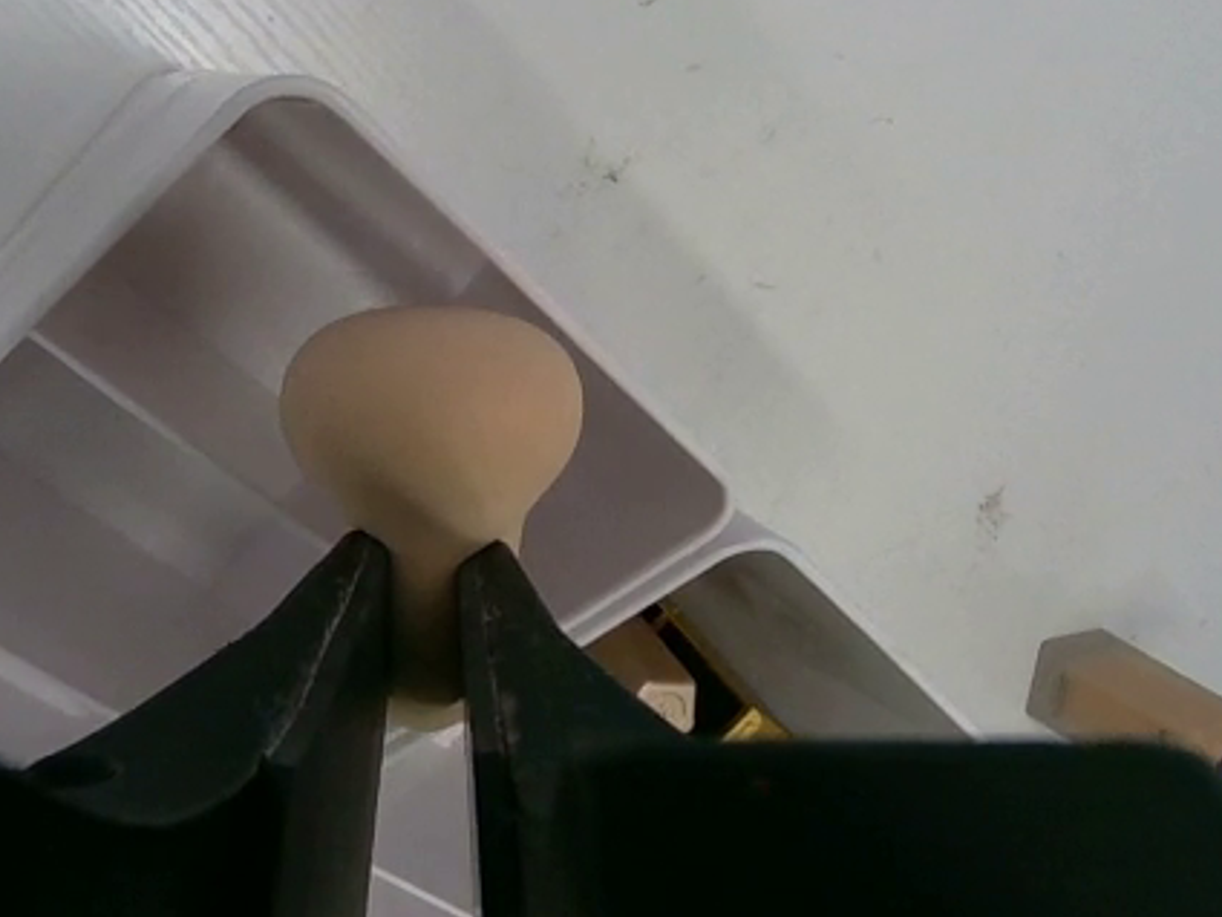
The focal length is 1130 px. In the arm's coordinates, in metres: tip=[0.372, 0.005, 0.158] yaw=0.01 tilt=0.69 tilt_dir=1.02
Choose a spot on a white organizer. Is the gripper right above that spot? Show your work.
White organizer: at (61, 508)
Going straight down, the gripper lands at: (224, 337)
Gap right in the image: about -0.040 m
Gap up in the image: about -0.038 m
Image right, in the arm's axes = (cos(yaw), sin(yaw)) = (cos(0.01), sin(0.01)) = (1.000, 0.010)
Image up, in the arm's axes = (-sin(yaw), cos(yaw)) = (-0.010, 1.000)
Move = gap right * image right + gap up * image up = -0.040 * (1.000, 0.010) + (-0.038) * (-0.010, 1.000) = (-0.040, -0.038) m
Goal = tip + move = (0.372, 0.005) + (-0.040, -0.038) = (0.332, -0.033) m
Length of the move = sqrt((-0.040)^2 + (-0.038)^2) = 0.055 m
Lined up (within 0.02 m)? 0.055 >= 0.02, so no
